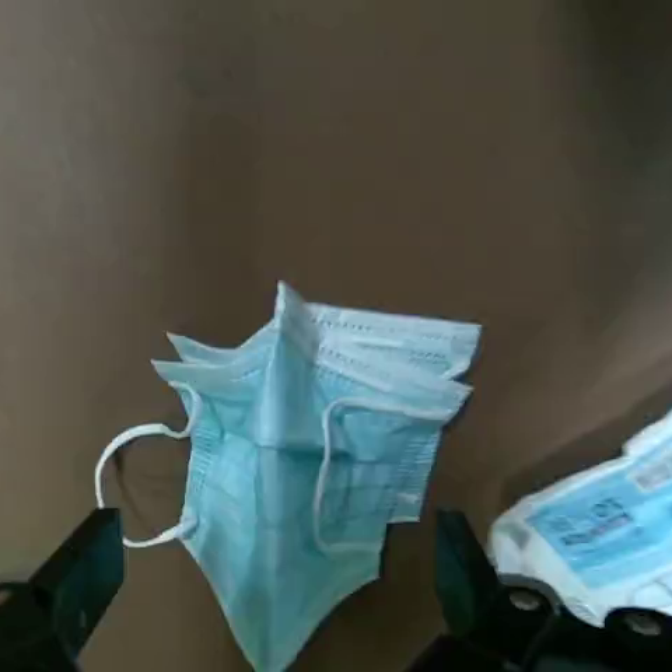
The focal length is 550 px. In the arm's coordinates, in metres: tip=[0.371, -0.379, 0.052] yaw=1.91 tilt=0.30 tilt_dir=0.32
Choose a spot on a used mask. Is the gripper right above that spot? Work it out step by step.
Used mask: pixel (304, 444)
Spot straight below the gripper: (288, 444)
Gap right in the picture ~ 0.006 m
Gap up in the picture ~ -0.002 m
Picture right, in the arm's axes = (cos(yaw), sin(yaw)) = (cos(1.91), sin(1.91)) = (-0.333, 0.943)
Picture up, in the arm's axes = (-sin(yaw), cos(yaw)) = (-0.943, -0.333)
Move = gap right * picture right + gap up * picture up = 0.006 * (-0.333, 0.943) + (-0.002) * (-0.943, -0.333) = (0.000, 0.006) m
Target = tip + move = (0.371, -0.379) + (0.000, 0.006) = (0.371, -0.373) m
Length of the move = sqrt(0.000**2 + 0.006**2) = 0.006 m
Lined up (within 0.02 m)? 0.006 < 0.02, so yes
